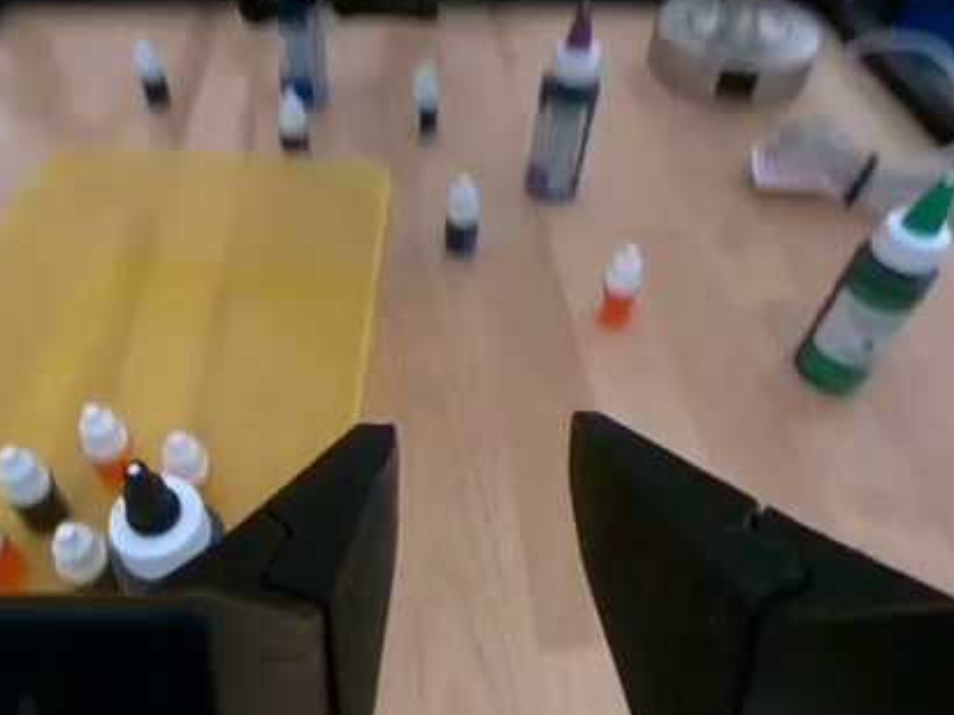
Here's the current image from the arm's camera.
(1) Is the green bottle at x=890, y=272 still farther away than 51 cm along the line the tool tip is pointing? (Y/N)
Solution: N
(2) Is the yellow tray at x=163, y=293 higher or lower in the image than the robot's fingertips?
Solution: The yellow tray at x=163, y=293 is higher in the image.
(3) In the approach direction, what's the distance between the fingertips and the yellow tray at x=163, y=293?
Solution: Around 11.5 in to go.
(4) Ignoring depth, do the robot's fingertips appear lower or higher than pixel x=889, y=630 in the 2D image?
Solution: The robot's fingertips are higher in the 2D image.
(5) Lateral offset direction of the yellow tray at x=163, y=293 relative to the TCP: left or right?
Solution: The answer is left.
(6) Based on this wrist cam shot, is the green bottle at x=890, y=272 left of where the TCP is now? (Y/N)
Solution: N
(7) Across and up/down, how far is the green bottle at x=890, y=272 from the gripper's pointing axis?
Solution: Move the gripper 7.8 in right and 1.7 in down.
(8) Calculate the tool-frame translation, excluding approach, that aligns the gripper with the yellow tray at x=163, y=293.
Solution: Aligning the claw with the yellow tray at x=163, y=293 in the tool frame takes 5.8 in left and 3.1 in down.
